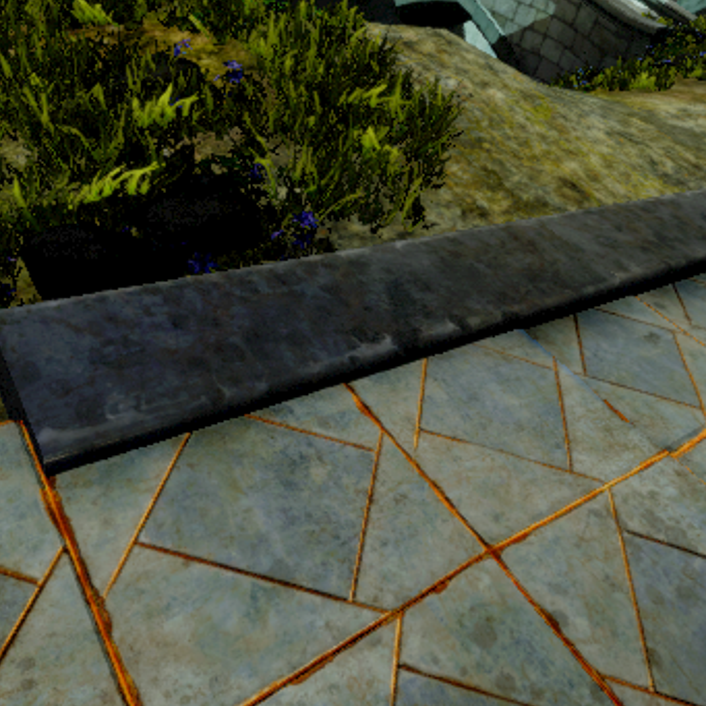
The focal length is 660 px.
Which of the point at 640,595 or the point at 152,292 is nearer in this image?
the point at 640,595

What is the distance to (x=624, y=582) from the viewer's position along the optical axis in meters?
2.22

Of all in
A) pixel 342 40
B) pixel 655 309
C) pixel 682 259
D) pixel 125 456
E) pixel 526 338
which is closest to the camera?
pixel 125 456

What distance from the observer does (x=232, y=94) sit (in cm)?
432

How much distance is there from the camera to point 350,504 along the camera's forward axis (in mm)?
2189

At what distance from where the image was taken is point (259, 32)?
492 centimetres

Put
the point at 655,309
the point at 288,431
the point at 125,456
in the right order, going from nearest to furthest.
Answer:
1. the point at 125,456
2. the point at 288,431
3. the point at 655,309

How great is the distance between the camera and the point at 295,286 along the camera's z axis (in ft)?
9.42

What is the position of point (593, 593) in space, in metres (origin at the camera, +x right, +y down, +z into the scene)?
(0.75, 0.74, 2.16)

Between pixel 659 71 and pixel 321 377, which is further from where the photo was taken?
pixel 659 71

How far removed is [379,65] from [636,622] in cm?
448

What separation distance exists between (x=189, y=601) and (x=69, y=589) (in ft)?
1.00

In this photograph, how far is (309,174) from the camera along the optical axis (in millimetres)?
3659

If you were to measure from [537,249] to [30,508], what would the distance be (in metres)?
2.85

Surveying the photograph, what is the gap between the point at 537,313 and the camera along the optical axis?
3248 mm

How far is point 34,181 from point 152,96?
3.44 feet

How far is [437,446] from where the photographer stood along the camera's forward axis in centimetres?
249

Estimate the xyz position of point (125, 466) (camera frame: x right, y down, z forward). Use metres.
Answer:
(-0.70, 0.34, 2.08)

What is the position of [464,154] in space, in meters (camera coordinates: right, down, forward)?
(0.86, -1.54, 4.98)

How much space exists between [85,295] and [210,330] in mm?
495

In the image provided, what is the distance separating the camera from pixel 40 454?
1972 millimetres

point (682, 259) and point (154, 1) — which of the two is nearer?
point (682, 259)

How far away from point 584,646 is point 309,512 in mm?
887
